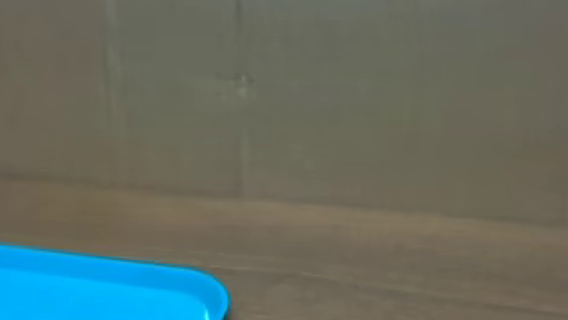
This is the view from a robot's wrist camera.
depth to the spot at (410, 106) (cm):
58.8
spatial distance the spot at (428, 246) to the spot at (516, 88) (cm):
16.8
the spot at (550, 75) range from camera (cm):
55.6
